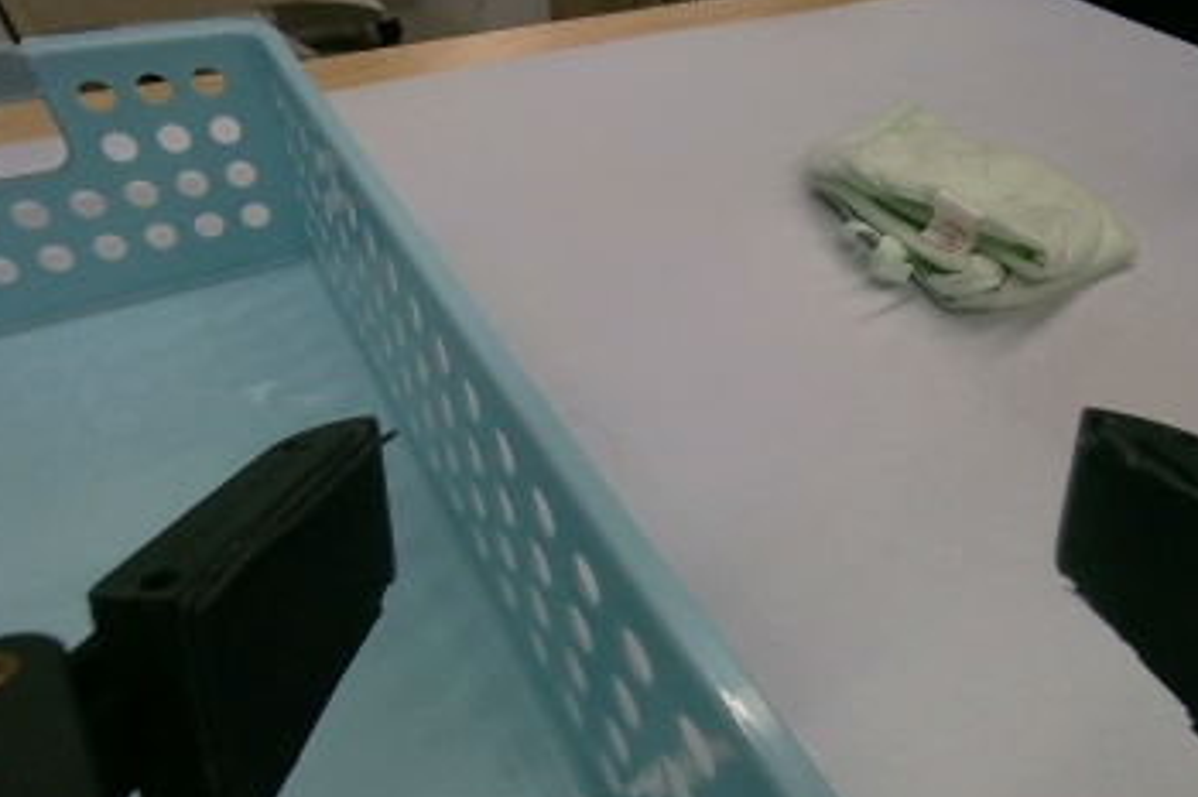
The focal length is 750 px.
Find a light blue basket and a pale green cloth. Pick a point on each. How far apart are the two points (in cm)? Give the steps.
Light blue basket: pixel (217, 186), depth ≈ 24.8 cm
Pale green cloth: pixel (977, 220), depth ≈ 28.3 cm
Gap in the image plane ≈ 27.0 cm
Depth gap = 28.3 - 24.8 = 3.5 cm
Straight-line distance = √(gap in the image plane² + depth gap²) = √(27.0² + 3.5²) = 27.2 cm
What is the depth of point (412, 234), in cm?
15.7
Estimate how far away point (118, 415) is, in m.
0.221
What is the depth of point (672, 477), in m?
0.222
